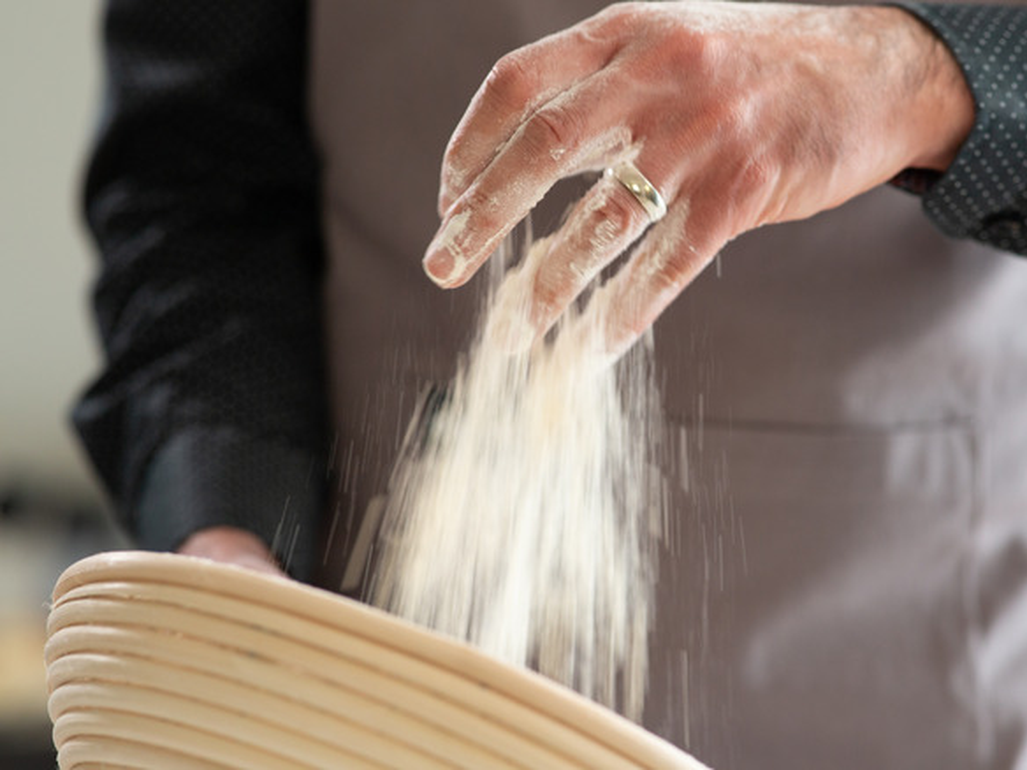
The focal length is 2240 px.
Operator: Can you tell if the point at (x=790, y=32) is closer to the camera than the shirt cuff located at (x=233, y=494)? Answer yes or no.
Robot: Yes
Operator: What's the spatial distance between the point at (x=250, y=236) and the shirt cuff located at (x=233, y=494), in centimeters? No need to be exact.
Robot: 20 centimeters
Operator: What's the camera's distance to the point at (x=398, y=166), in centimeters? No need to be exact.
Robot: 137 centimeters
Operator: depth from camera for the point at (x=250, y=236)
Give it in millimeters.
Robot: 1407 millimeters
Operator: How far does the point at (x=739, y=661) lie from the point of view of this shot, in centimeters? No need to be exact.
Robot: 131 centimeters
